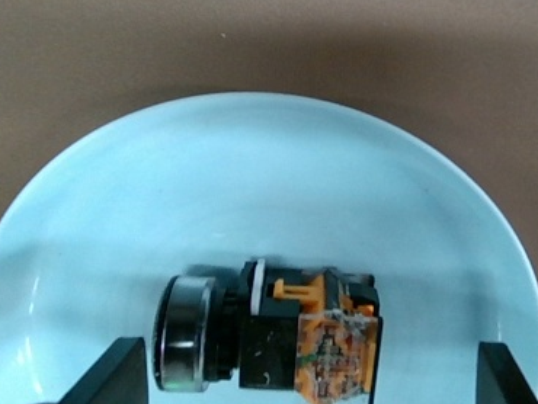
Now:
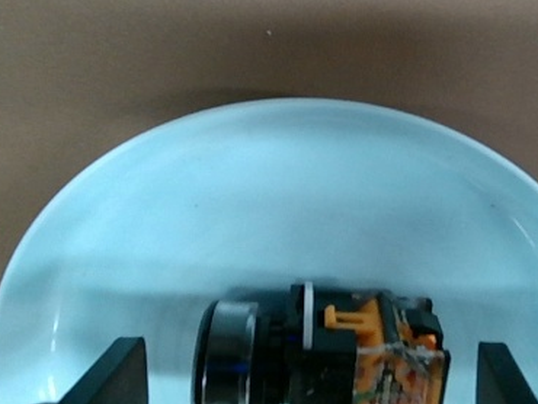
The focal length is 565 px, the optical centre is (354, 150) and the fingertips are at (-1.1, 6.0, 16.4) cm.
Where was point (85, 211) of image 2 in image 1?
[58, 196]
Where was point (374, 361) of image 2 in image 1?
[315, 326]
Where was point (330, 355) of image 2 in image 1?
[275, 319]
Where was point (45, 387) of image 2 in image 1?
[24, 355]
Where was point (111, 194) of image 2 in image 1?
[82, 180]
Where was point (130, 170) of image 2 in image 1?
[98, 158]
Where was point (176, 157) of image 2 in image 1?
[141, 146]
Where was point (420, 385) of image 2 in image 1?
[357, 348]
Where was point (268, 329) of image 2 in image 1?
[222, 299]
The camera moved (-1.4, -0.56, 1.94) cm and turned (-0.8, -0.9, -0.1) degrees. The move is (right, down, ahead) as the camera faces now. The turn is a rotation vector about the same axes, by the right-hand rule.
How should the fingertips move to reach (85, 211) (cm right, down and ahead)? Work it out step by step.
Match in image 1: (58, 196)
Lens distortion: small
Without the rotation = (58, 196) rotated by (0.8, 0.9, 0.1) degrees = (69, 187)
Disparity in y = 187 - 211 = -24 px
Pixels from centre = 187 - 150 = 37 px
Depth = (focal length · move down - pixels from centre · move ahead) / disparity = (565 · (-0.56) - 37 · 1.94) / (-24) = (-316.4 - 71.78) / (-24) = -388.18 / (-24) = 16.2 cm
Right of the camera = (x - centre x) · depth / focal length = (85 - 354) · 16.2 / 565 = -7.7 cm
Down from the camera = (y - centre y) · depth / focal length = (211 - 150) · 16.2 / 565 = 1.7 cm
Offset = (right, down, depth) - fingertips = (-7.7, 1.7, 16.2) - (-1.1, 6.0, 16.4) = (-6.6, -4.3, -0.2) cm
Would closing now pinch that exact spot? no
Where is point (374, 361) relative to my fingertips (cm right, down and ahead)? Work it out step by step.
Match in image 1: (315, 326)
Lens distortion: small
Without the rotation = (315, 326) rotated by (0.8, 0.9, 0.1) degrees = (324, 317)
Disparity in x = 324 - 374 = -50 px
Pixels from centre = 324 - 354 = -30 px
Depth = (focal length · move right - pixels from centre · move ahead) / disparity = (565 · (-1.4) - (-30) · 1.94) / (-50) = (-791 - (-58.2)) / (-50) = -732.8 / (-50) = 14.7 cm
Right of the camera = (x - centre x) · depth / focal length = (374 - 354) · 14.7 / 565 = 0.5 cm
Down from the camera = (y - centre y) · depth / focal length = (361 - 150) · 14.7 / 565 = 5.5 cm
Offset = (right, down, depth) - fingertips = (0.5, 5.5, 14.7) - (-1.1, 6.0, 16.4) = (1.6, -0.5, -1.7) cm
Would closing now pinch that exact spot? yes
